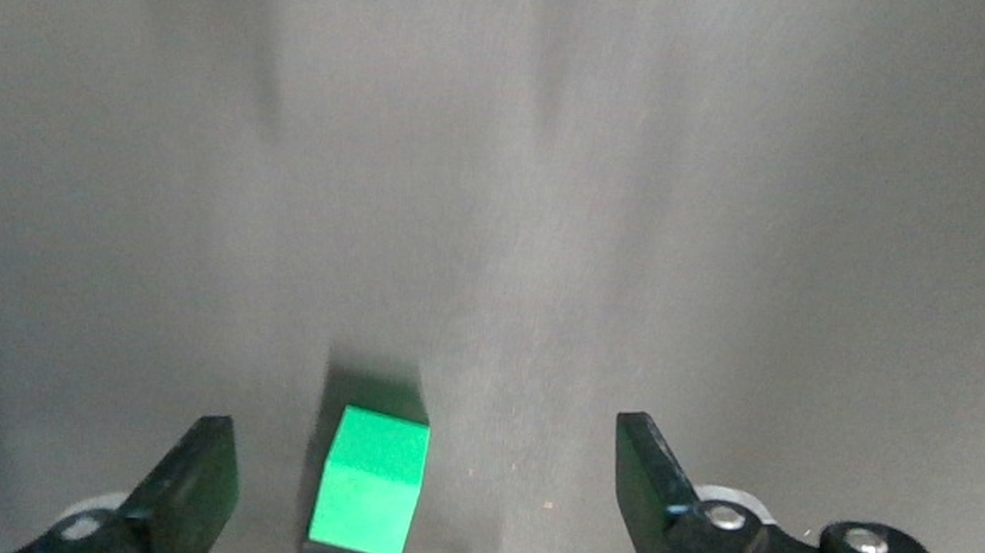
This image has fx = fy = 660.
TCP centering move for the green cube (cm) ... left 2.4; down 3.8
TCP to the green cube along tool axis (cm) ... 6.4
